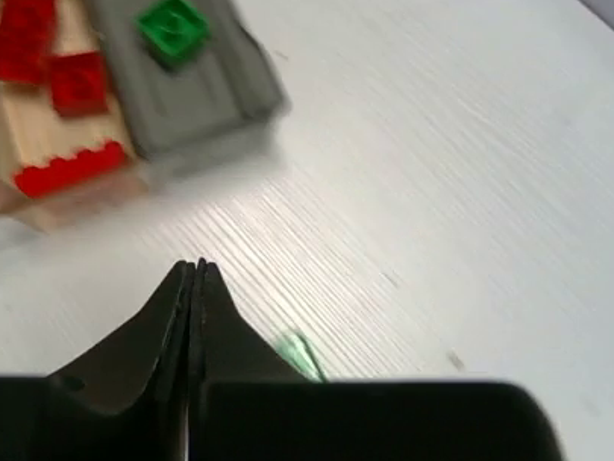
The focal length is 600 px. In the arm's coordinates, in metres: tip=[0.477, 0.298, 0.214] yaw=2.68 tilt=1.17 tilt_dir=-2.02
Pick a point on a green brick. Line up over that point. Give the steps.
Green brick: at (172, 28)
Where the gripper would land: (222, 335)
Offset right in the image: about -0.030 m
Offset up in the image: about 0.180 m
Image right, in the arm's axes = (cos(yaw), sin(yaw)) = (cos(2.68), sin(2.68)) = (-0.895, 0.445)
Image up, in the arm's axes = (-sin(yaw), cos(yaw)) = (-0.445, -0.895)
Move = offset right * image right + offset up * image up = -0.030 * (-0.895, 0.445) + 0.180 * (-0.445, -0.895) = (-0.053, -0.174) m
Target = tip + move = (0.477, 0.298) + (-0.053, -0.174) = (0.424, 0.124) m
Distance to move = sqrt((-0.053)^2 + (-0.174)^2) = 0.182 m
Lined up before moving (within 0.02 m)? 0.182 >= 0.02, so no
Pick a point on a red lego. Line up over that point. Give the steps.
Red lego: at (28, 15)
Where the gripper would land: (222, 335)
Offset right in the image: about -0.119 m
Offset up in the image: about 0.189 m
Image right, in the arm's axes = (cos(yaw), sin(yaw)) = (cos(2.68), sin(2.68)) = (-0.895, 0.445)
Image up, in the arm's axes = (-sin(yaw), cos(yaw)) = (-0.445, -0.895)
Move = offset right * image right + offset up * image up = -0.119 * (-0.895, 0.445) + 0.189 * (-0.445, -0.895) = (0.022, -0.222) m
Target = tip + move = (0.477, 0.298) + (0.022, -0.222) = (0.499, 0.076) m
Distance to move = sqrt(0.022^2 + (-0.222)^2) = 0.223 m
Lined up before moving (within 0.02 m)? 0.223 >= 0.02, so no
